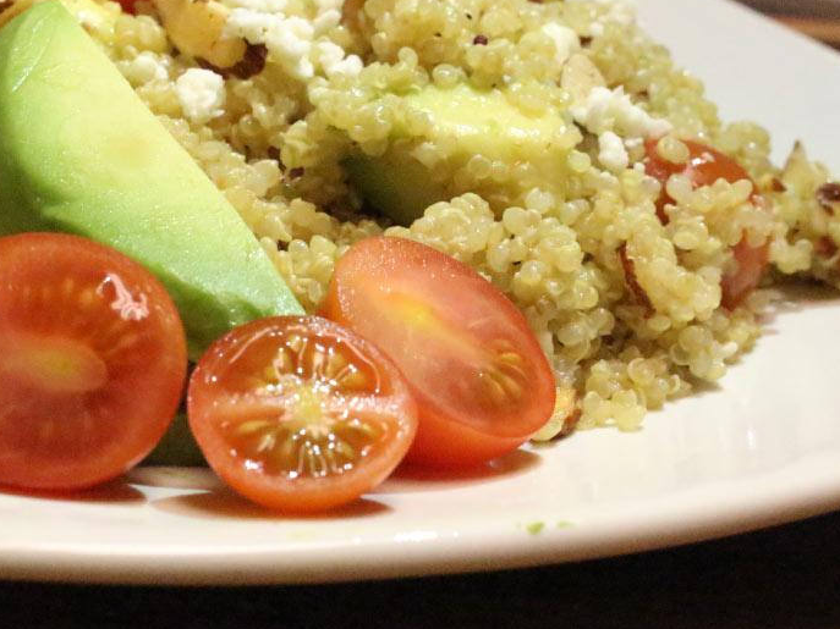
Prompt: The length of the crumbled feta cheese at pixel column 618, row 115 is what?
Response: 1 centimeter

